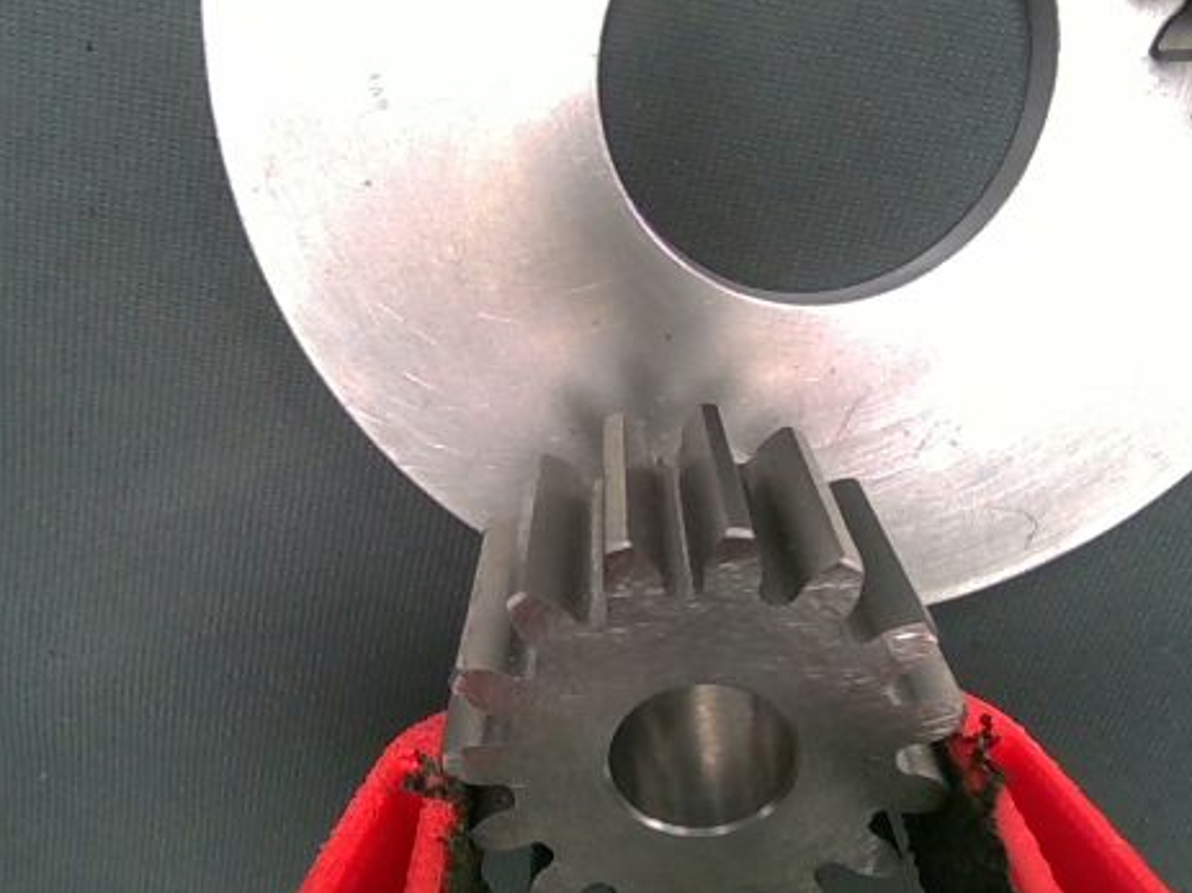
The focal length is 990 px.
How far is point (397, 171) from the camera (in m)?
0.110
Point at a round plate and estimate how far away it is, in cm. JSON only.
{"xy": [438, 238], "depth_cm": 11.3}
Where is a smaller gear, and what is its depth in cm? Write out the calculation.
Pixel: (698, 714)
Opposite edges: (467, 627), (950, 731)
Apparent span = √((950 − 467)² + (731 − 627)²) = 494 px
Physical span ≈ 4.0 cm
Distance from the camera = focal length × physical span ÷ apparent span = 990 × 4.0 ÷ 494 = 8.0 cm
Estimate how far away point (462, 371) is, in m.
0.119
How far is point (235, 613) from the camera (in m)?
0.140
